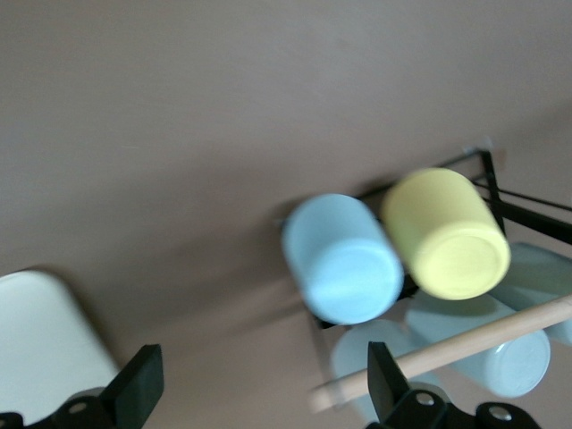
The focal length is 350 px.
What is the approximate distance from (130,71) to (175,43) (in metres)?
0.048

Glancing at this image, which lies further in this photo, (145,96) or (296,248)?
(145,96)

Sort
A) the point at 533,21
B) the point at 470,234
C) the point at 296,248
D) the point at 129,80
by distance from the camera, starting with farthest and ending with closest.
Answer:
the point at 533,21 > the point at 129,80 > the point at 296,248 > the point at 470,234

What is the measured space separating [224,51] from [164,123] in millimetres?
86

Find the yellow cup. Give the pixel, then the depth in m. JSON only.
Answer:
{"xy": [446, 232], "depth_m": 0.204}

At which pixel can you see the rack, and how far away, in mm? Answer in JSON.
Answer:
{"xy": [487, 174], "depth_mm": 369}

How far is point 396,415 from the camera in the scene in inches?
3.80

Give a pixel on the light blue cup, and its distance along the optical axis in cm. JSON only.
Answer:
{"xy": [341, 259], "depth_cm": 22.4}

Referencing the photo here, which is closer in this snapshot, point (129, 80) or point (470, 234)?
point (470, 234)

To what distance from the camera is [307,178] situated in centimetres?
35.2

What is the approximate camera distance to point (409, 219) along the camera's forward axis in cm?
23.3

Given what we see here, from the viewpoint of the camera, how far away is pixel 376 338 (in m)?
0.299

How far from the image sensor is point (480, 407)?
0.099m

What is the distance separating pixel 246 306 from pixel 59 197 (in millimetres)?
216

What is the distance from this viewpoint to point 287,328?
0.397 metres

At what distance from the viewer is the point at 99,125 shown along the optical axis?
1.039 ft

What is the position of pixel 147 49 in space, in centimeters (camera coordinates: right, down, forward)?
(-12.5, -14.9, 30.4)

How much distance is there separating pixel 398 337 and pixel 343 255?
124 mm

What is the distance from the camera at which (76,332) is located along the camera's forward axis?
0.368 m

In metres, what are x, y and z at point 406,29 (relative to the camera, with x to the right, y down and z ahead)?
(0.110, -0.177, 0.322)
